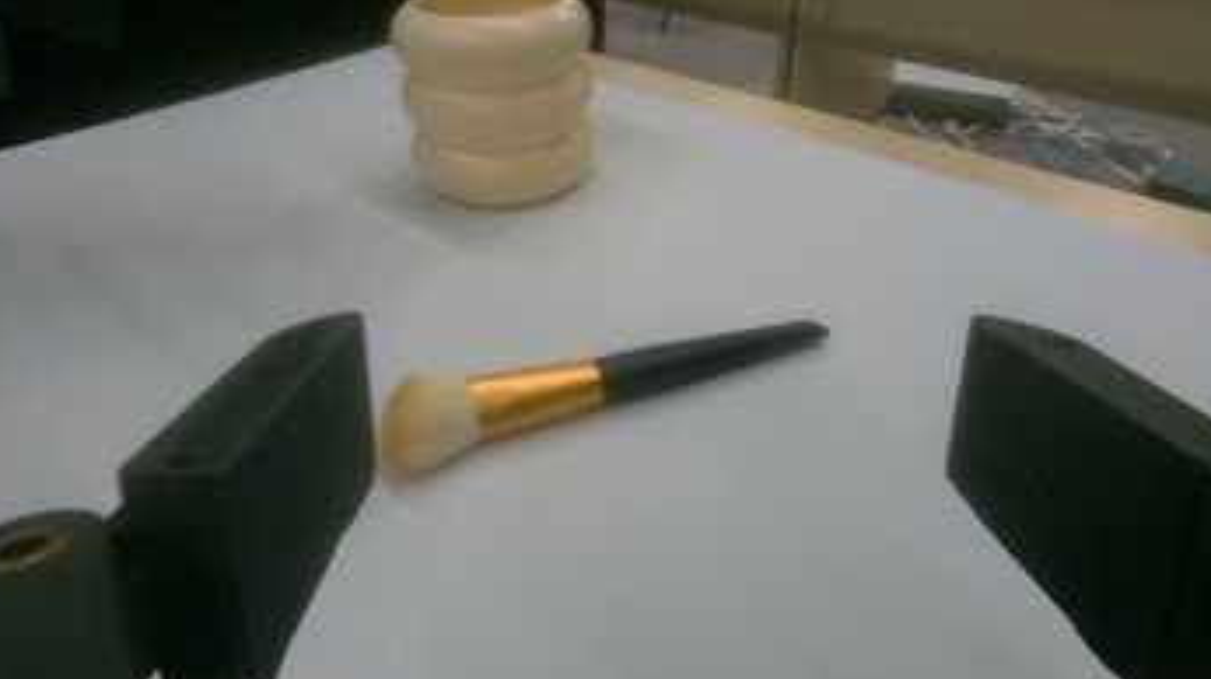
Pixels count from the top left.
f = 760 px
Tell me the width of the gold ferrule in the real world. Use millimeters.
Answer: Roughly 20 mm
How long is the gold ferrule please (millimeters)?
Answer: Roughly 45 mm
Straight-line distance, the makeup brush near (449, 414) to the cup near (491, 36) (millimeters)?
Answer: Roughly 193 mm
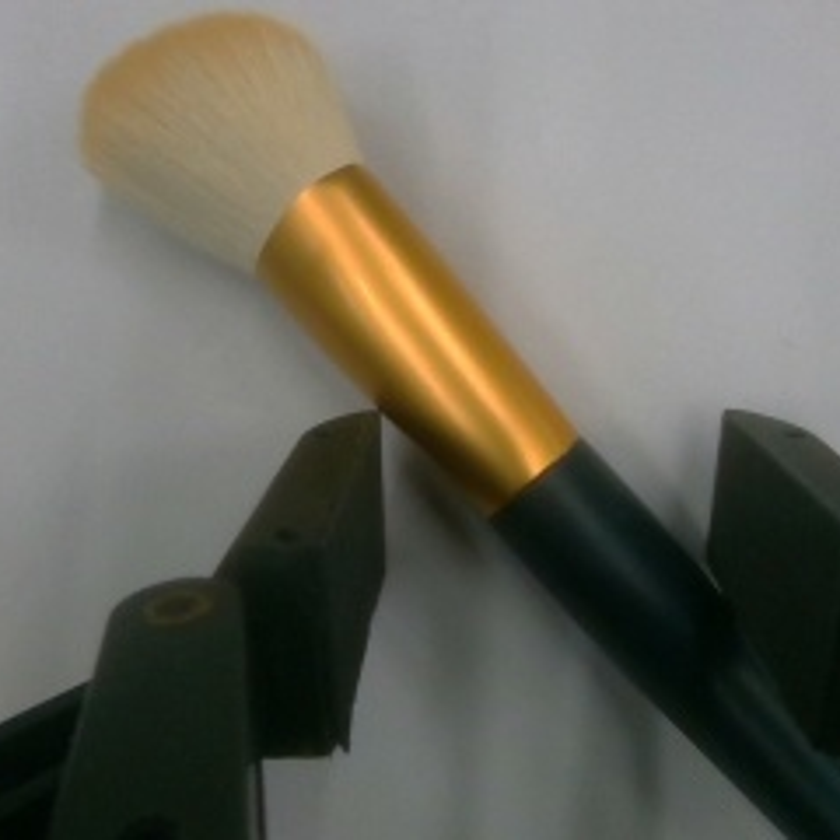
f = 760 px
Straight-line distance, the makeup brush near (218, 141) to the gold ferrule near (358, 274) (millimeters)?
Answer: Roughly 23 mm
